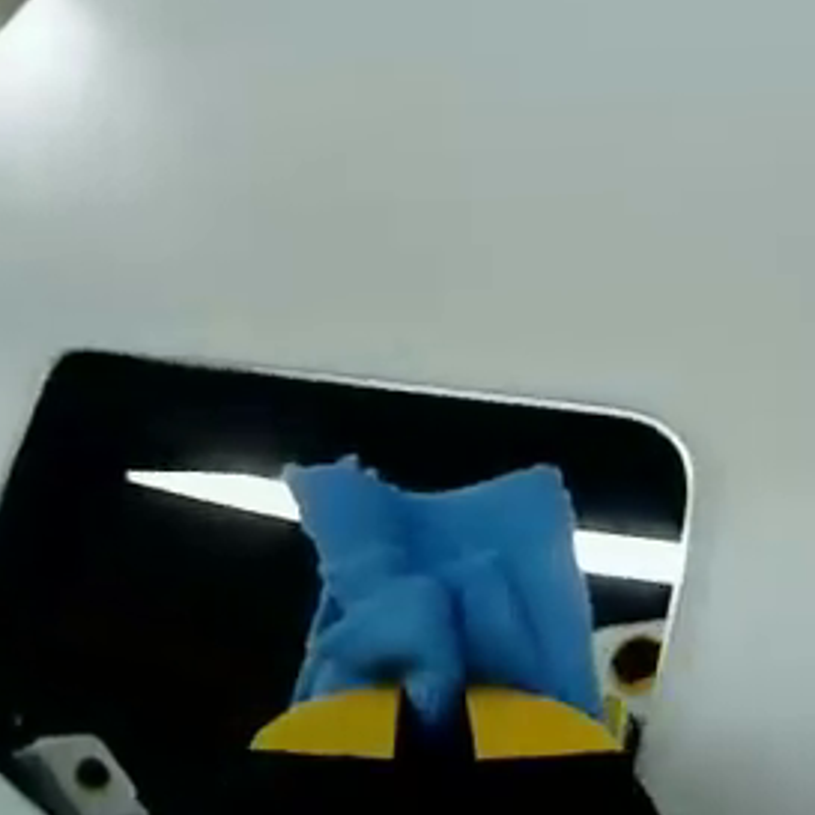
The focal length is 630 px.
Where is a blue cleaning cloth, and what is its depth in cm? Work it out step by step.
Pixel: (452, 586)
Edges: (322, 593), (582, 583)
Span in pixels = sqrt((582 - 322)^2 + (593 - 583)^2) = 260 px
Real span: about 4.9 cm
Distance from the camera = focal length * real span / span in pixels = 630 * 4.9 / 260 = 11.9 cm
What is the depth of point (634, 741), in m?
0.11
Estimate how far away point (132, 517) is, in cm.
18.1
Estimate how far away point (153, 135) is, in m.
0.28
